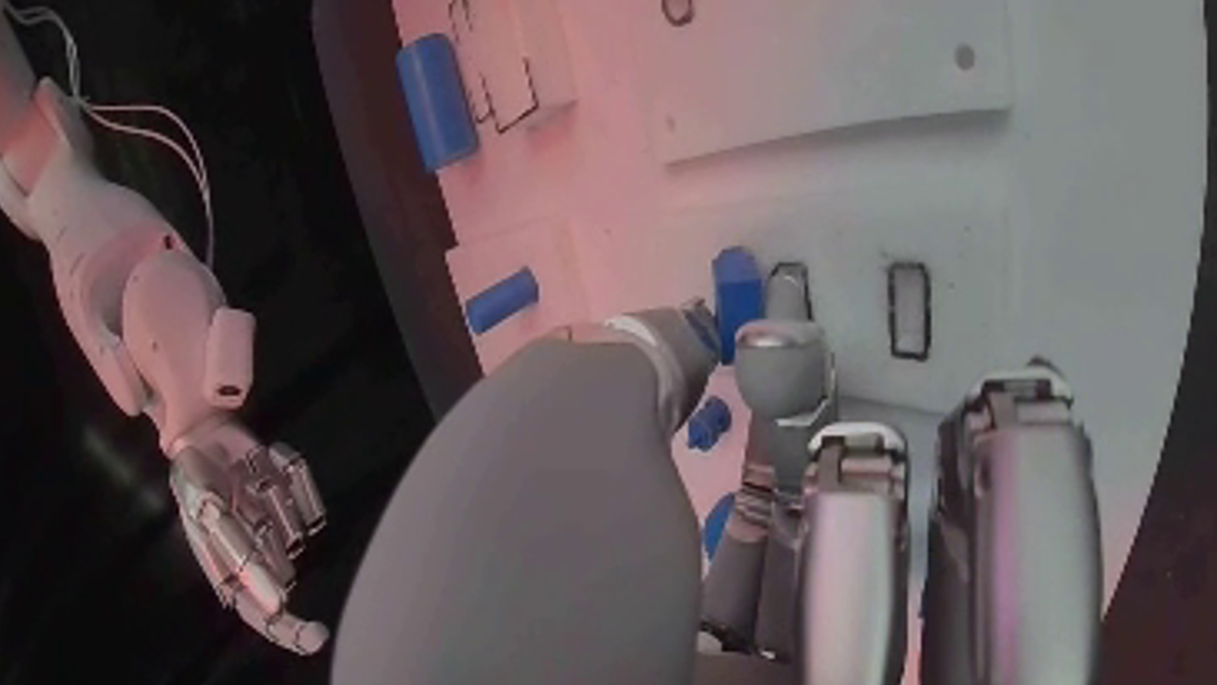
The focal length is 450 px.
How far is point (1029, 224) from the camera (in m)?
0.089
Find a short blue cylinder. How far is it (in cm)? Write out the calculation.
Location: (437, 101)
Opposite edges: (419, 37), (454, 162)
Size in pixels = sqrt((454 - 419)^2 + (162 - 37)^2) = 130 px
Physical size ≈ 6.0 cm
Distance = focal length * physical size / size in pixels = 450 * 6.0 / 130 = 20.8 cm
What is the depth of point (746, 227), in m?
0.138
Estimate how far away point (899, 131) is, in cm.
10.2
